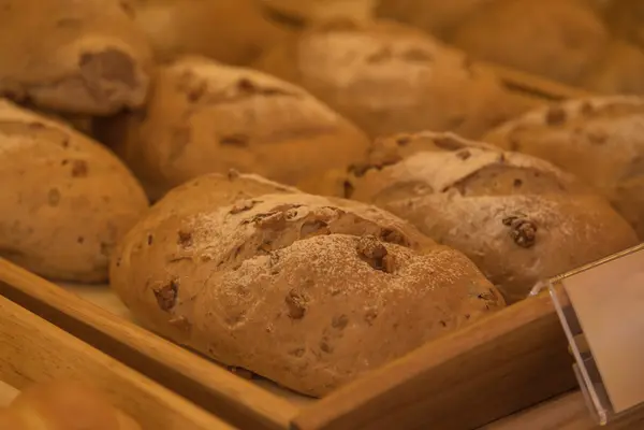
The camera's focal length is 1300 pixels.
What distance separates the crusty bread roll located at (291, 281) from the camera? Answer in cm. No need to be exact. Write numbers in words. Forty-nine centimetres
